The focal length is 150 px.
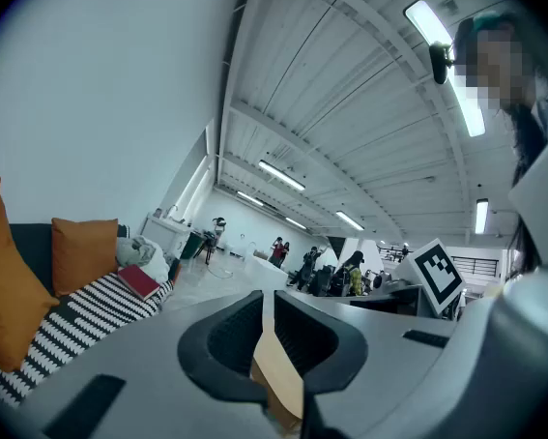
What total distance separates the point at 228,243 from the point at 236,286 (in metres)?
1.763

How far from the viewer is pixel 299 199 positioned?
431.6 centimetres

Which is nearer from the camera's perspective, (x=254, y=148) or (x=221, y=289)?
(x=221, y=289)

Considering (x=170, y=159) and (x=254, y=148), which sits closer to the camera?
(x=170, y=159)

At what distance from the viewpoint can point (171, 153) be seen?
141.7 centimetres

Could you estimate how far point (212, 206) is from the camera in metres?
4.280

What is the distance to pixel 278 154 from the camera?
2.975 meters

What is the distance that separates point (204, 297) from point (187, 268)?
3.321 ft

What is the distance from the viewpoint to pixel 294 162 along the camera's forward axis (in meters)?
3.046

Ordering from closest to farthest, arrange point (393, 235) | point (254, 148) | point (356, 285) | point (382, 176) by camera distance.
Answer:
point (356, 285), point (382, 176), point (254, 148), point (393, 235)

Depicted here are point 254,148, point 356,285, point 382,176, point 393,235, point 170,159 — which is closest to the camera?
point 170,159

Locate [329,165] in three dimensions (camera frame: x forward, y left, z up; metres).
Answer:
(2.496, -1.007, 0.977)

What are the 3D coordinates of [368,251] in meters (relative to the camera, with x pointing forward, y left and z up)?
(4.377, -3.174, -1.079)

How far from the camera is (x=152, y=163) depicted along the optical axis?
113.5 cm

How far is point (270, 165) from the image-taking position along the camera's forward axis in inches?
115.68

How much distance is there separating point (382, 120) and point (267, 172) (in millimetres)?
3020

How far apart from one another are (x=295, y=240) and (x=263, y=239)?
1.096m

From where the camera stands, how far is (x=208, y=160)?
359.9 cm

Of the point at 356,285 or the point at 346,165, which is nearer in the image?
the point at 356,285

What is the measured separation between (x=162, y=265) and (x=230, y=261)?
3.423 meters

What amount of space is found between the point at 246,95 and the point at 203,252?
4.101m

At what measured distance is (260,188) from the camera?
4.534 m

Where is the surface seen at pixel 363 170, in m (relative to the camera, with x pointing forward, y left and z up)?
(2.358, -1.633, 0.884)
